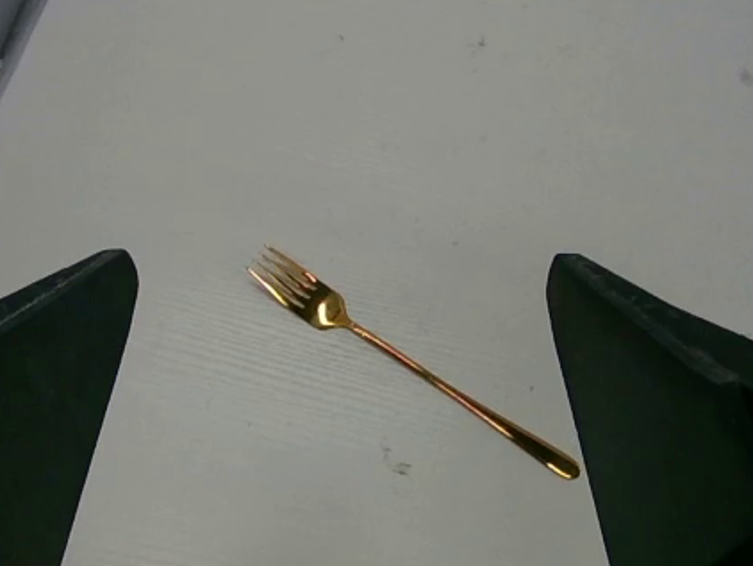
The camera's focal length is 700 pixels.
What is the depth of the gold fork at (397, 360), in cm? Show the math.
Actual size ≈ 20.7 cm
Edge pixels: (257, 260), (565, 480)
Size in the image = √((565 - 257)² + (480 - 260)²) = 379 px
Depth = focal length × actual size / size in the image = 700 × 20.7 / 379 = 38.2 cm
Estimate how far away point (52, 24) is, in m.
0.445
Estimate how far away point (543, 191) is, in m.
0.430
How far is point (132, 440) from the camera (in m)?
0.363
